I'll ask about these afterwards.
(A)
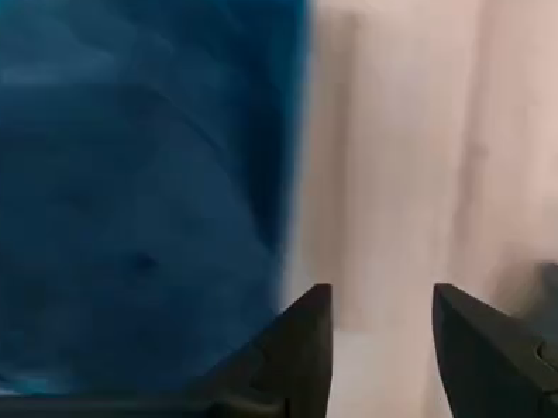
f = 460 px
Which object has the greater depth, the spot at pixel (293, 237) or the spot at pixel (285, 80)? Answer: Farther: the spot at pixel (293, 237)
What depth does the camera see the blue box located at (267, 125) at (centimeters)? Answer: I'd say 24.6 centimetres.
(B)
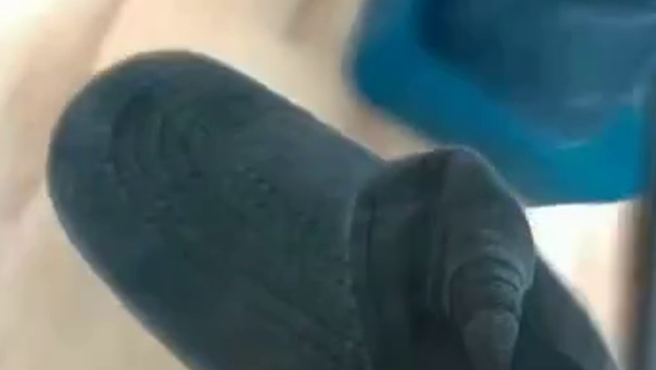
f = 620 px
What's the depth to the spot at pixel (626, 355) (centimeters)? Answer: The spot at pixel (626, 355) sits about 42.1 centimetres away.
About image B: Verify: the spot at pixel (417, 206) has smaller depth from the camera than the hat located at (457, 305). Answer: No
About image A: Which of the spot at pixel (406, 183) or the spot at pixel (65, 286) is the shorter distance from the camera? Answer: The spot at pixel (65, 286) is nearer the lens.
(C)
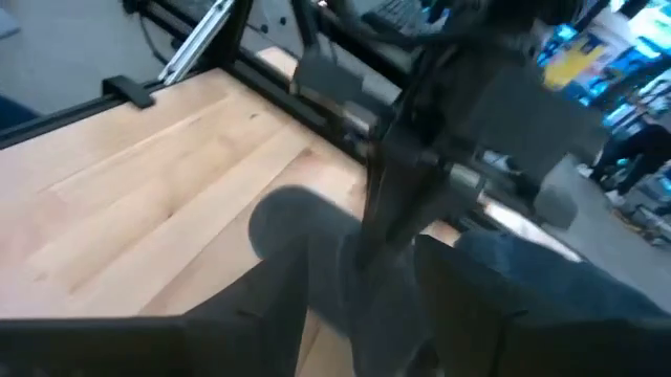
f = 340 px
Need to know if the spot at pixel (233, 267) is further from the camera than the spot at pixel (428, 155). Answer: Yes
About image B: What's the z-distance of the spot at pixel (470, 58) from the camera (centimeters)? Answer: 32.8 centimetres or so.
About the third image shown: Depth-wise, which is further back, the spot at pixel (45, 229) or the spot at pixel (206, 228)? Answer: The farther one is the spot at pixel (206, 228).
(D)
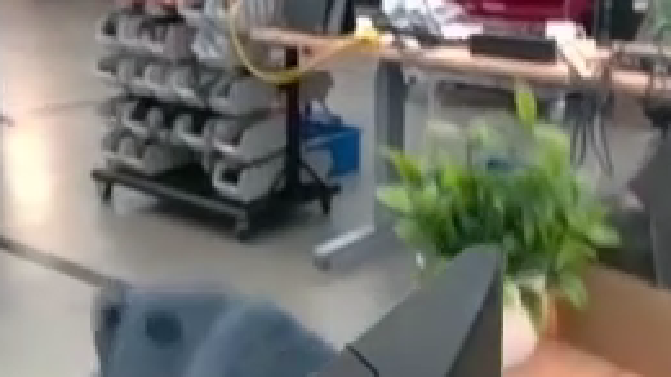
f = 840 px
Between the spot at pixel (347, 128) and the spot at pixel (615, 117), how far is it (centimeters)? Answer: Straight line: 152.3 centimetres.
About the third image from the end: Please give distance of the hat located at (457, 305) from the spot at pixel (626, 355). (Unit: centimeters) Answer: I'd say 38.9 centimetres.
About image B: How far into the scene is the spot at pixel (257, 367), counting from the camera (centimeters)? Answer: 13.1 centimetres or so.
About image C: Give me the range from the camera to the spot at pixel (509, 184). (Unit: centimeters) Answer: Maybe 19.8 centimetres.
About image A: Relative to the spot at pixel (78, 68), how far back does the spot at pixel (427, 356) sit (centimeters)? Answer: Roughly 8.7 centimetres.
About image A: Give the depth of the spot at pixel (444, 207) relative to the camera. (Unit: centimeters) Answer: The spot at pixel (444, 207) sits about 27.5 centimetres away.
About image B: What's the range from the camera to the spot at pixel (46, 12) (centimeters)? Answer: The depth is 27.4 centimetres.
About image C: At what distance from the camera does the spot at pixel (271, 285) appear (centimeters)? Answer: 6.9 centimetres, roughly.
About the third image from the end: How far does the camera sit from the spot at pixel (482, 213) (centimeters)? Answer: That's 11.6 centimetres.
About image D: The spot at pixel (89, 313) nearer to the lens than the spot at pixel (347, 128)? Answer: Yes
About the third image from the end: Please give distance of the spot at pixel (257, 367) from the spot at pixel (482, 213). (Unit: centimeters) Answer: Around 5.7 centimetres, point to point.
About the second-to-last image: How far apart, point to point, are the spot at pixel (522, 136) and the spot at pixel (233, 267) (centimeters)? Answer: Best guess: 27.9 centimetres.
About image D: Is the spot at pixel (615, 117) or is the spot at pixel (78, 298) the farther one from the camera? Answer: The spot at pixel (78, 298) is the more distant one.
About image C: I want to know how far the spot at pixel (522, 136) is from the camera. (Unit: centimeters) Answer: Its depth is about 14.4 centimetres.
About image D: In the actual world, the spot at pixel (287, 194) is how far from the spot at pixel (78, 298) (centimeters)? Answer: They're about 97.2 centimetres apart.
